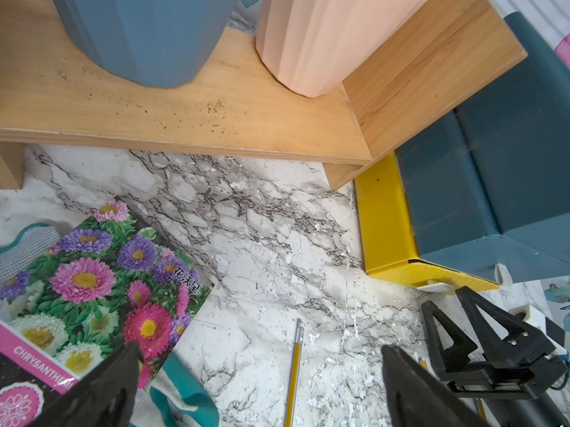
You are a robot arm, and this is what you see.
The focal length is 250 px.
depth to the surface at 378,218:
13.7 inches.
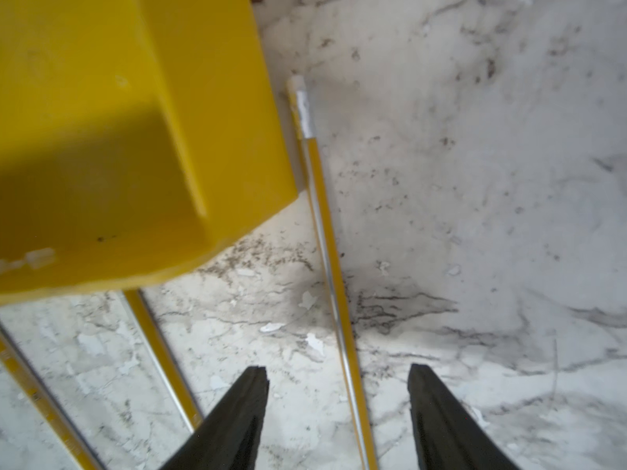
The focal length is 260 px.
depth to the surface at 323,292:
4.4 inches.
